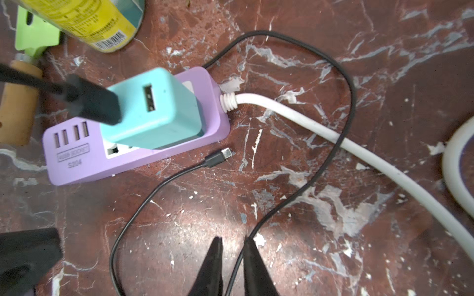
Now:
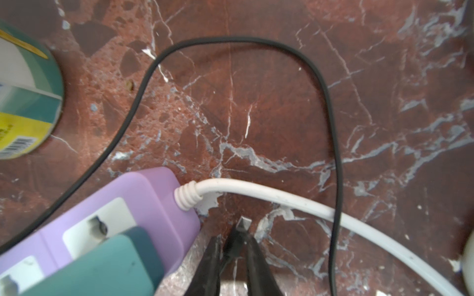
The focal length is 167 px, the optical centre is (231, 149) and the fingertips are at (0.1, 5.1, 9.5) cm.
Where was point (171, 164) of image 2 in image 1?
[210, 59]
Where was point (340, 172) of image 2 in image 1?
[338, 68]
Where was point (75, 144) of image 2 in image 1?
[148, 45]
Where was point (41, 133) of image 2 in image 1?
[129, 32]
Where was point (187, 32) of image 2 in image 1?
out of view
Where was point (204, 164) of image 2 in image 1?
[233, 59]
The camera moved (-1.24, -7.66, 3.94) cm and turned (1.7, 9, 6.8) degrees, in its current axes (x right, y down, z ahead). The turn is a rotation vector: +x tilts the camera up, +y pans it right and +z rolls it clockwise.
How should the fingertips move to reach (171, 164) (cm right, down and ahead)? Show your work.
Match in image 1: (210, 59)
Lens distortion: small, but non-square pixels can throw off triangulation
Depth ≈ 10.9 cm
Right of the camera = (x − centre x) × depth ÷ focal length = (171 − 231) × 10.9 ÷ 167 = -3.9 cm
Down from the camera = (y − centre y) × depth ÷ focal length = (164 − 149) × 10.9 ÷ 167 = 1.0 cm
Offset = (right, down, depth) − fingertips = (-3.9, 1.0, 10.9) − (0.1, 5.1, 9.5) = (-4.0, -4.1, 1.4) cm
Is that point where the fingertips would close? no
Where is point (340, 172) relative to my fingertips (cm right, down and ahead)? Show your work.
Match in image 1: (338, 68)
Lens distortion: small, but non-square pixels can throw off triangulation
Depth ≈ 10.4 cm
Right of the camera = (x − centre x) × depth ÷ focal length = (340 − 231) × 10.4 ÷ 167 = 6.8 cm
Down from the camera = (y − centre y) × depth ÷ focal length = (172 − 149) × 10.4 ÷ 167 = 1.4 cm
Offset = (right, down, depth) − fingertips = (6.8, 1.4, 10.4) − (0.1, 5.1, 9.5) = (6.7, -3.7, 0.9) cm
Is that point where the fingertips would close? no
